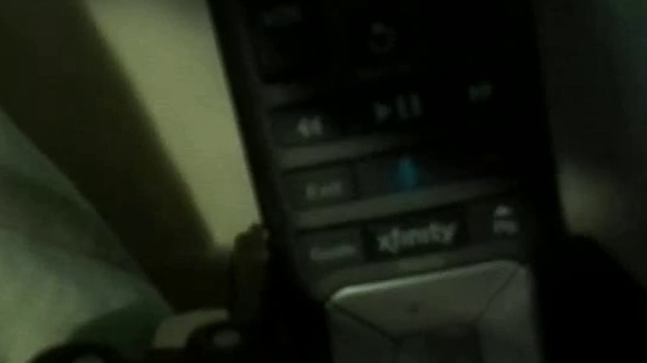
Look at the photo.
1. What's the depth to pixel (241, 295)?
[A] 8.2 centimeters
[B] 14.1 centimeters
B
2. How much is the distance from the remote controller at pixel (386, 91) to pixel (79, 201)?
[A] 3.1 centimeters
[B] 4.9 centimeters
[C] 12.1 centimeters
[D] 7.7 centimeters
B
3. What distance separates pixel (568, 11) from the camera?
[A] 27.1 centimeters
[B] 48.7 centimeters
[C] 87.5 centimeters
[D] 15.1 centimeters
D
4. Judging from the image, how far is pixel (127, 239) from pixel (381, 346)?
[A] 5.5 centimeters
[B] 10.2 centimeters
[C] 3.0 centimeters
[D] 1.6 centimeters
A
5. I'd like the distance from the camera to the remote controller at pixel (386, 91).
[A] 27.0 centimeters
[B] 112.8 centimeters
[C] 13.2 centimeters
[D] 55.1 centimeters
C
6. How far from the camera would you say pixel (381, 346) is?
[A] 6.7 centimeters
[B] 14.2 centimeters
B
7. Which lies at the greater depth: pixel (124, 26) or pixel (79, 201)?
[A] pixel (124, 26)
[B] pixel (79, 201)
A
8. Tell me the distance from the viewpoint to pixel (127, 239).
[A] 32.9 centimeters
[B] 16.8 centimeters
B
